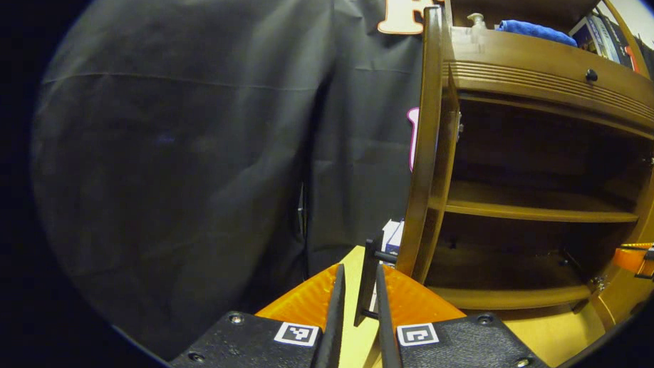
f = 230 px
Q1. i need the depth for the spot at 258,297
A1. 620 mm

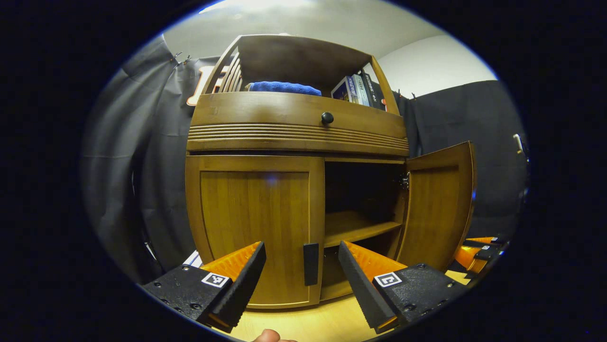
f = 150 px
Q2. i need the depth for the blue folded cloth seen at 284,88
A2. 317 mm

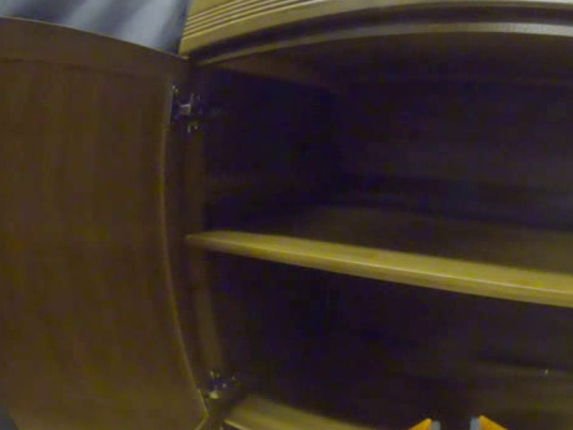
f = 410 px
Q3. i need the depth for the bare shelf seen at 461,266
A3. 287 mm

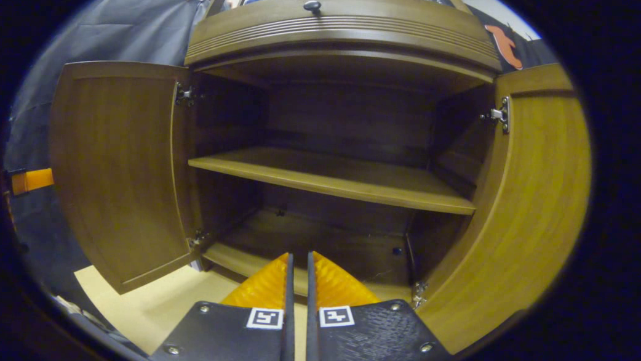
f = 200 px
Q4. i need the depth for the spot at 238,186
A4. 532 mm

